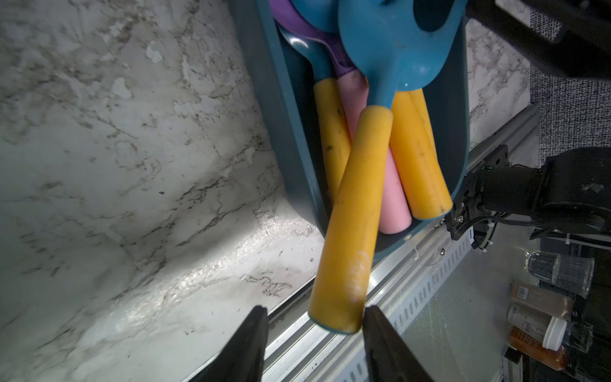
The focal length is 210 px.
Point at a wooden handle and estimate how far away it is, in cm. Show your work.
Location: (338, 299)
Endpoints: (332, 330), (374, 105)
Size in pixels = √((374 − 332)² + (330 − 105)²) = 229 px
Actual size ≈ 9.2 cm
Distance = focal length × actual size / size in pixels = 210 × 9.2 / 229 = 8.4 cm
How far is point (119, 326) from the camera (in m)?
0.121
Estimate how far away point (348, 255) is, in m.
0.081
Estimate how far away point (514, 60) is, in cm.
37.1
